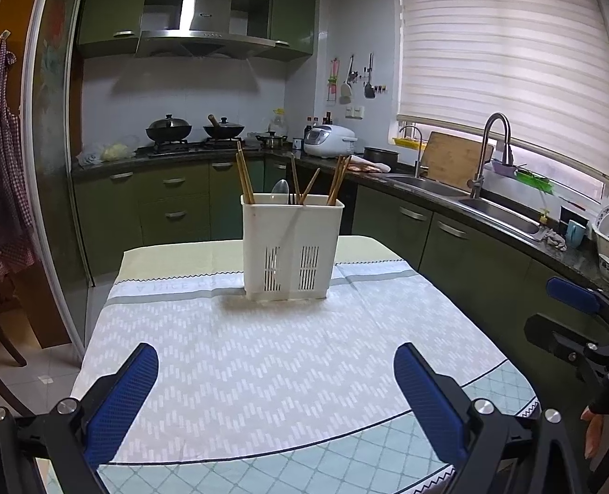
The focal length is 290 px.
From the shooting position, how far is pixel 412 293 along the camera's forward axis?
1.688 feet

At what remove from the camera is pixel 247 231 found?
394 millimetres

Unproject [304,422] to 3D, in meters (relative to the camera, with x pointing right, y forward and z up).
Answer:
(0.003, 0.255, -0.179)

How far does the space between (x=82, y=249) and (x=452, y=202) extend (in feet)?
6.525

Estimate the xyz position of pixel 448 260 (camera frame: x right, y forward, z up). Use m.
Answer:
(0.524, 0.945, -0.040)

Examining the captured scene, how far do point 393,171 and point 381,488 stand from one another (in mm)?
1501

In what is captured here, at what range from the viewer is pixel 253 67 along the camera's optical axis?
2.124m

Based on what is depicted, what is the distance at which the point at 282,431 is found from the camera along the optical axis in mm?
242

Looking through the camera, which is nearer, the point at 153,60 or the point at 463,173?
the point at 463,173

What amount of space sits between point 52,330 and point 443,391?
5.280ft

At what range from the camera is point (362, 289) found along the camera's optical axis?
509mm

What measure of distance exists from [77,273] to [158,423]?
151.6 cm

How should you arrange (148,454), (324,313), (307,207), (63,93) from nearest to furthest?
(148,454), (307,207), (324,313), (63,93)

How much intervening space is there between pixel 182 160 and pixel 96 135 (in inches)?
32.78

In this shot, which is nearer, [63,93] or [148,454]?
[148,454]

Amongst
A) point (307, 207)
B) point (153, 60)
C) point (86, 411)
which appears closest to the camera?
point (86, 411)

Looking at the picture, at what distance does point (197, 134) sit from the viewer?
207.9 cm

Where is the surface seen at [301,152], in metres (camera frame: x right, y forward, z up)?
(-0.014, 1.972, 0.677)

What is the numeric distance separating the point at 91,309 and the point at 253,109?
2018mm

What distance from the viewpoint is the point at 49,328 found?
95.3 centimetres

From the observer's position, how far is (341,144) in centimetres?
168.2

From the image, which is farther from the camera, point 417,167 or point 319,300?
point 417,167

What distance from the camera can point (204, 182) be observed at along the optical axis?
1.744 m
